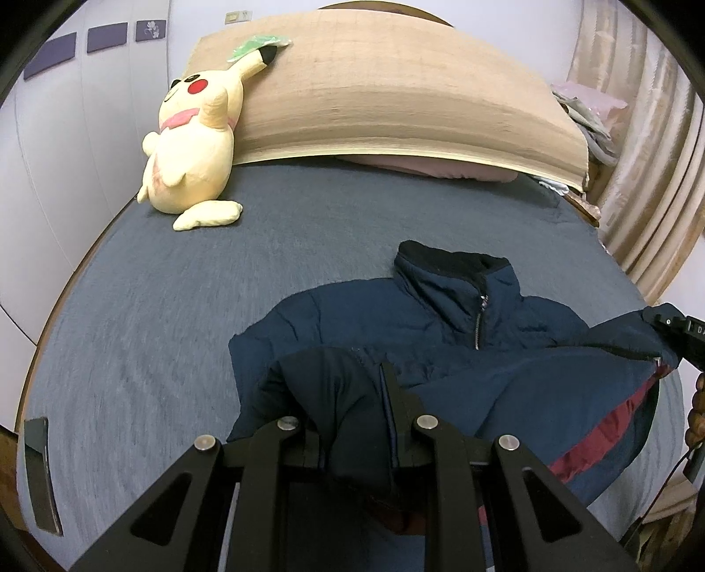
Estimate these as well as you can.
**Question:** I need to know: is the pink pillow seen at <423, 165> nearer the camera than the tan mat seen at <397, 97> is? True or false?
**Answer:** False

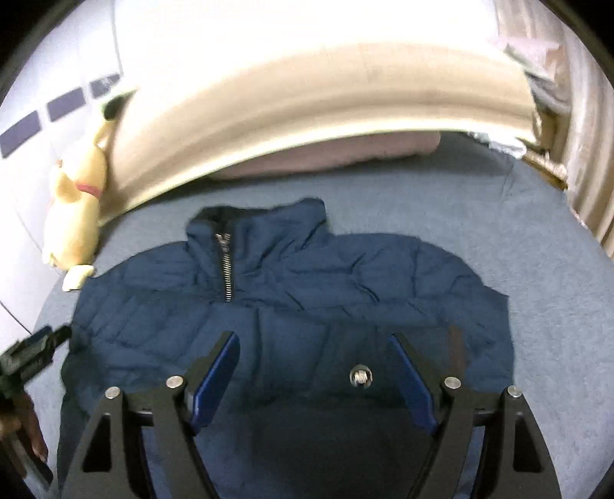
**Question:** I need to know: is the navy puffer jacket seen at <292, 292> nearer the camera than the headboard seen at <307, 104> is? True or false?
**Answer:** True

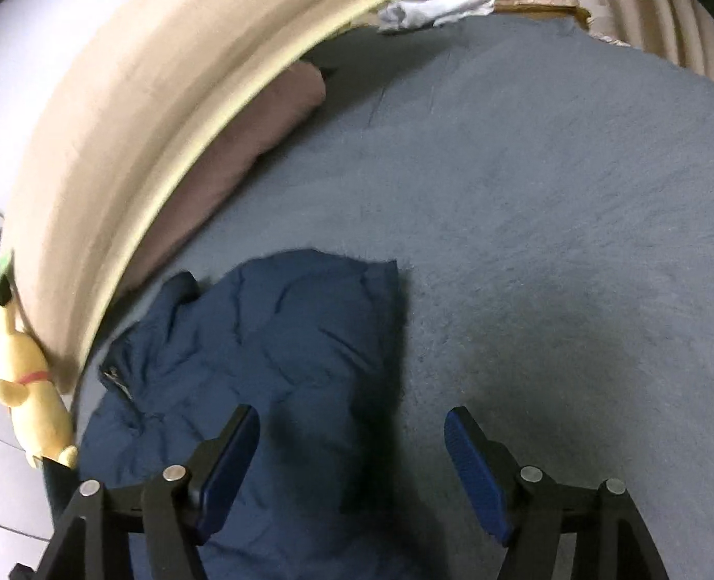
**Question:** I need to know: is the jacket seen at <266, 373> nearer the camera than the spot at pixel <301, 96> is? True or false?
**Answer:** True

